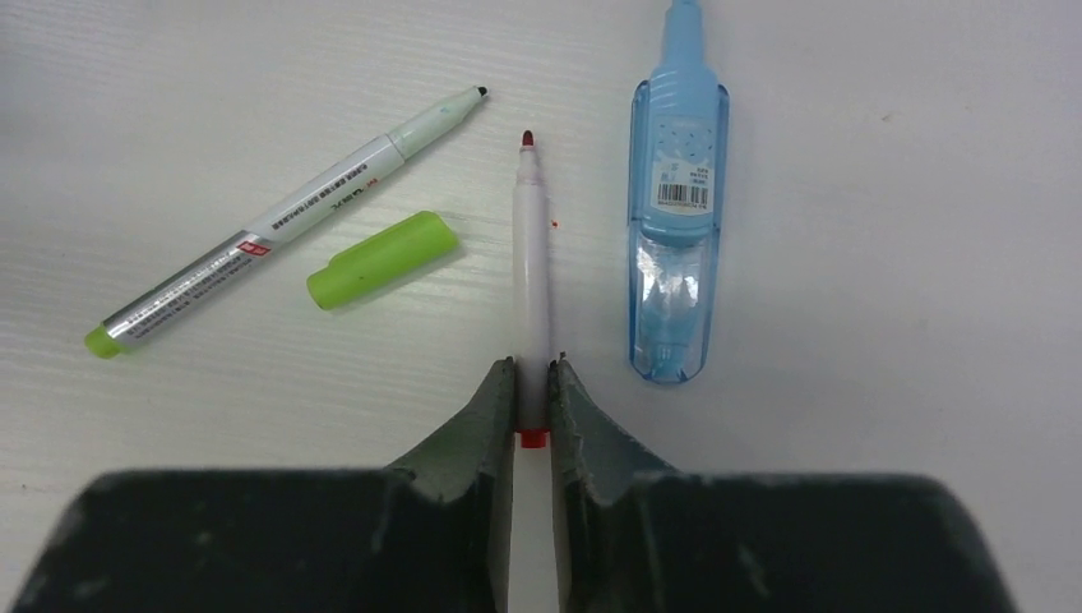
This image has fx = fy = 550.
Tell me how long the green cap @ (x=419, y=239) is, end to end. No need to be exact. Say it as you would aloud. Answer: Four centimetres
